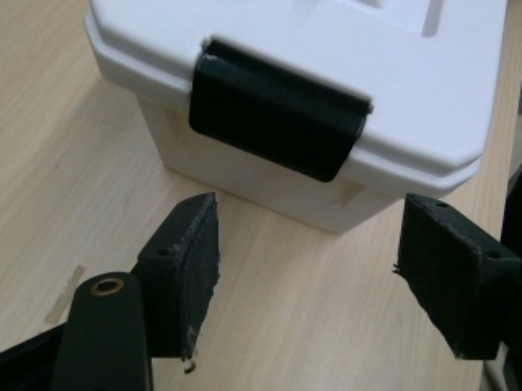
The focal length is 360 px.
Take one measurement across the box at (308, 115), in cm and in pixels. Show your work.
Real size ~ 17.0 cm
Endpoints: (144, 115), (490, 115)
Size in the image = 490 - 144 = 346 px
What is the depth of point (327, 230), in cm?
26.5
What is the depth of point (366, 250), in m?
0.27
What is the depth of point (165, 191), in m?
0.27
